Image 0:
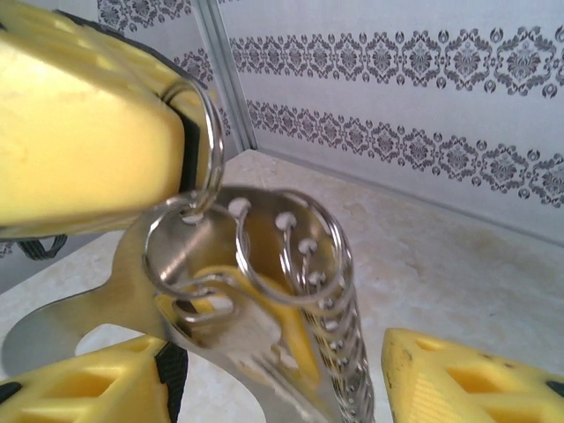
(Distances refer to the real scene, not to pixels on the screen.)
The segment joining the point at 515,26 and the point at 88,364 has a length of eighteen inches.
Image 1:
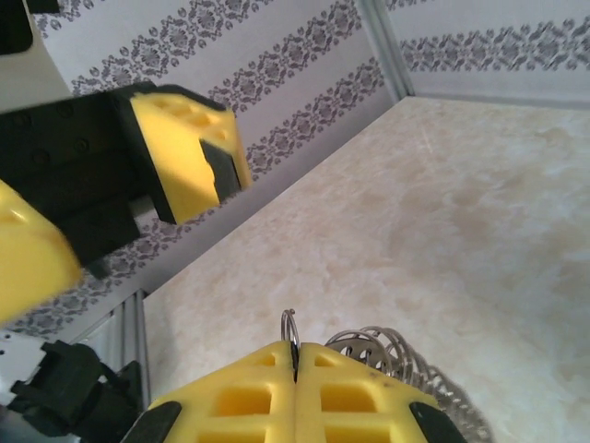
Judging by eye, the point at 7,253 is three inches from the camera.
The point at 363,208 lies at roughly twenty-three inches from the camera.
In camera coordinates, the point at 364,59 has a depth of thirty-one inches.
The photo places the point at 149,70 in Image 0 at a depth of three inches.
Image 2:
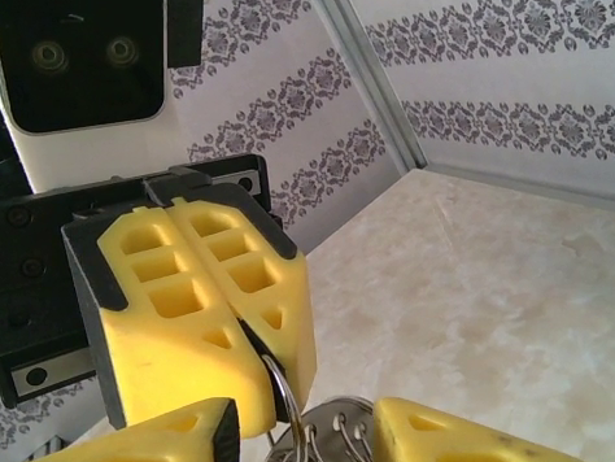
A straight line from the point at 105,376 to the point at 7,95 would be three inches long.
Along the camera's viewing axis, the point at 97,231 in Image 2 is five inches out.
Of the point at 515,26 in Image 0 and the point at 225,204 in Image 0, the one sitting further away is the point at 515,26 in Image 0.
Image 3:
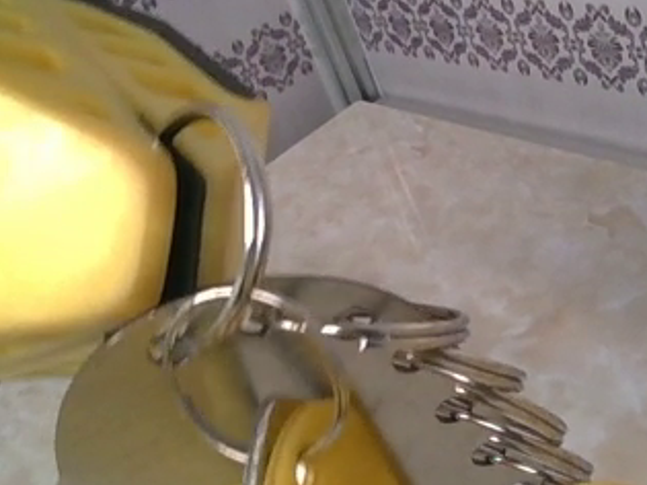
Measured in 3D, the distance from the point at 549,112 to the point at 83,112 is twenty-five inches.
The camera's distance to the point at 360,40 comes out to thirty-three inches.
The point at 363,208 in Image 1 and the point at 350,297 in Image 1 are seven inches apart.
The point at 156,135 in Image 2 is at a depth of six inches.
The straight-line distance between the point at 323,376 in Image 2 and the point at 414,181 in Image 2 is fifteen inches.
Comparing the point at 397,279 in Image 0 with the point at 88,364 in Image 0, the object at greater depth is the point at 397,279 in Image 0.
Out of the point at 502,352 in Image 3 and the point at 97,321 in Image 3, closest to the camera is the point at 97,321 in Image 3.
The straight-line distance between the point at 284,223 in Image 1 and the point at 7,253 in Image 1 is twenty-three inches.
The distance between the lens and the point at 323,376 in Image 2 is twenty-three inches.
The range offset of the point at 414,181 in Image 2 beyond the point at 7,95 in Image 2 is twenty-eight inches.
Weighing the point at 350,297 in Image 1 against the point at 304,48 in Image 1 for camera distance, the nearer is the point at 350,297 in Image 1.
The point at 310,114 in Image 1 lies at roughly thirty-one inches from the camera.
